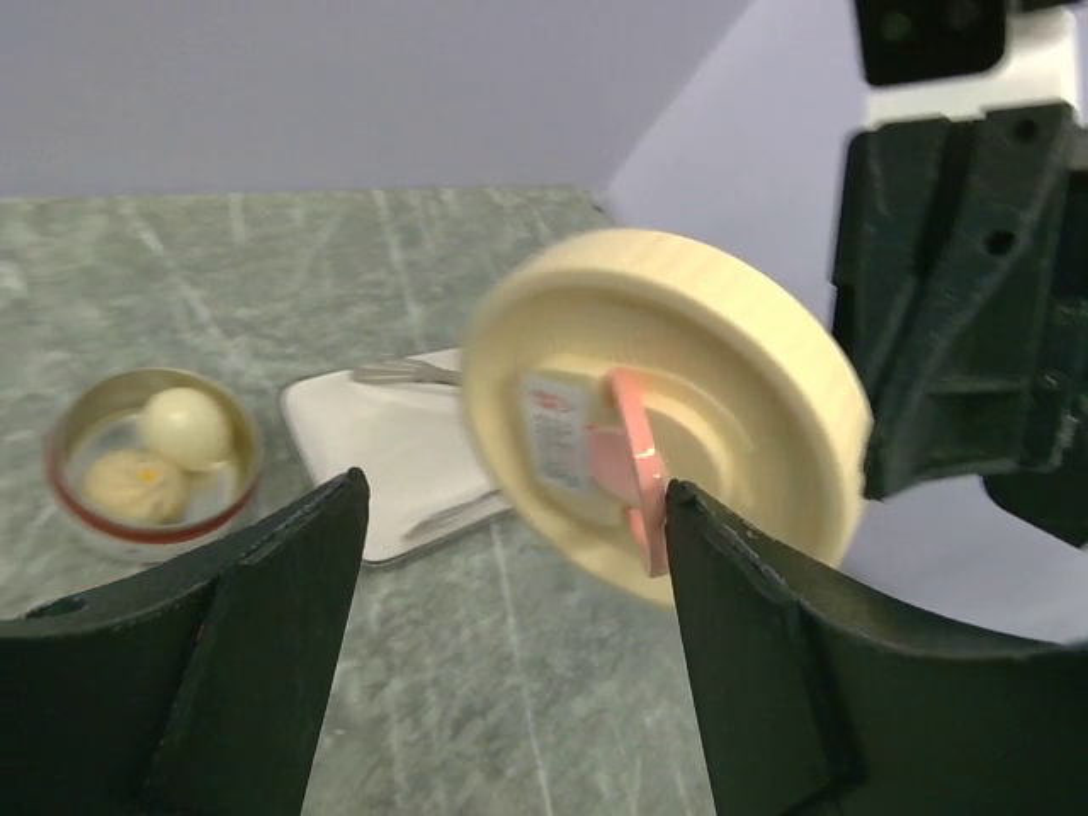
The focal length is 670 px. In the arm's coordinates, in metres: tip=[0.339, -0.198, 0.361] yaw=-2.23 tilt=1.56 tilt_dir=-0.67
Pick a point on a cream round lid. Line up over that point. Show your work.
Cream round lid: pixel (636, 361)
Going straight down, the gripper lands at: (232, 758)
Error right in the image ≈ 0.020 m
Error up in the image ≈ 0.032 m
Image right, in the arm's axes = (cos(yaw), sin(yaw)) = (cos(-2.23), sin(-2.23)) = (-0.612, -0.790)
Image up, in the arm's axes = (-sin(yaw), cos(yaw)) = (0.790, -0.612)
Move = error right × image right + error up × image up = 0.020 × (-0.612, -0.790) + 0.032 × (0.790, -0.612) = (0.013, -0.035) m
Target = tip + move = (0.339, -0.198) + (0.013, -0.035) = (0.352, -0.233) m
Distance to move = √(0.013² + (-0.035)²) = 0.037 m
Lined up before moving (within 0.02 m)? 0.037 ≥ 0.02, so no
